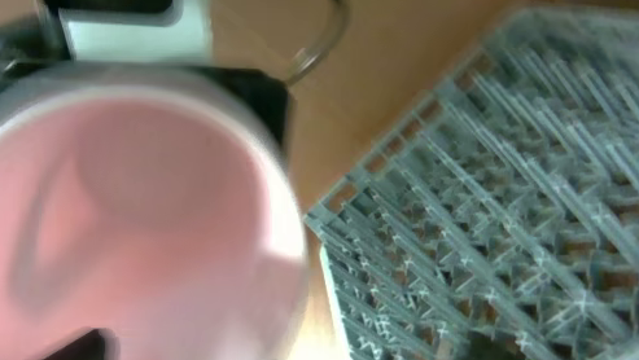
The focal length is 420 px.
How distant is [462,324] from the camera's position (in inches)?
18.75

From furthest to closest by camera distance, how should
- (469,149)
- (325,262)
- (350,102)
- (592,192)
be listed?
(350,102)
(325,262)
(469,149)
(592,192)

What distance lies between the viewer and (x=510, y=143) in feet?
1.933

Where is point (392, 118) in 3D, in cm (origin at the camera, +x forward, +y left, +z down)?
(87.2, -14.5, -12.3)

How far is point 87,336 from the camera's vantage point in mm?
80

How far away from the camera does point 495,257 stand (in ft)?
1.639

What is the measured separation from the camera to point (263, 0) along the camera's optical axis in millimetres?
754

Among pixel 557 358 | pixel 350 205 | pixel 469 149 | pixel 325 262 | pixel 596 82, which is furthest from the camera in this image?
pixel 350 205

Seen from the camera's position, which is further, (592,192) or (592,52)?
(592,52)

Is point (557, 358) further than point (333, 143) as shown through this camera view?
No

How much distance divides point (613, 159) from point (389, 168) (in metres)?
0.319

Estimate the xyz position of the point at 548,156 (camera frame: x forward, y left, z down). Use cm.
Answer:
(53.1, -27.5, -2.8)

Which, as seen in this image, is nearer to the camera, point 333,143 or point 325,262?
point 325,262

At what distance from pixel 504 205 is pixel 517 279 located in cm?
10.7

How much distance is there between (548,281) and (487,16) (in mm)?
546

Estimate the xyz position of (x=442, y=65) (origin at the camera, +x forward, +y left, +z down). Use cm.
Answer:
(83.1, -23.2, -21.7)

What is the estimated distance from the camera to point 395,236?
62.5cm

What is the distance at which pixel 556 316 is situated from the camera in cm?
40.3

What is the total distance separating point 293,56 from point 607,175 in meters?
0.538

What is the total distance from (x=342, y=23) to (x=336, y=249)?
0.409 meters

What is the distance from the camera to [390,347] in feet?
1.702

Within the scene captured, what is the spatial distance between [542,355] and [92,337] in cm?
41.7

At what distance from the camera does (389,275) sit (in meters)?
0.594
